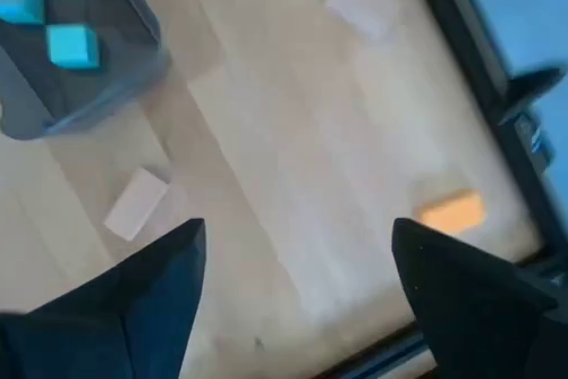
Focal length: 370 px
Edge to edge, the tan wood-coloured block located at (137,202) spans 0.031 meters.
Between the orange block located at (452,215) and the small teal block located at (14,0), the object deeper in the scene is the orange block.
